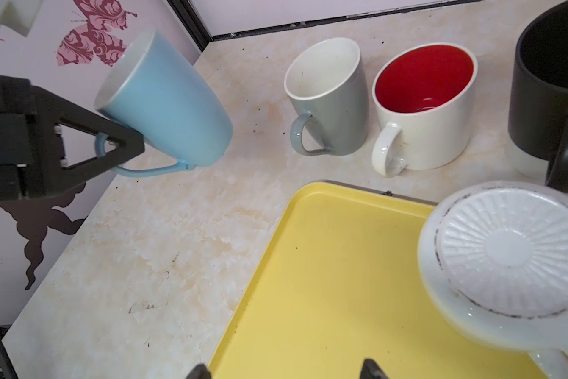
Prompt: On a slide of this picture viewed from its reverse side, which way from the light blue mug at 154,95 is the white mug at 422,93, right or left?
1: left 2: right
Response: 1

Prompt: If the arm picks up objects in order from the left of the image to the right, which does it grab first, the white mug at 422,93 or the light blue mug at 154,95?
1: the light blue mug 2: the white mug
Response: 1

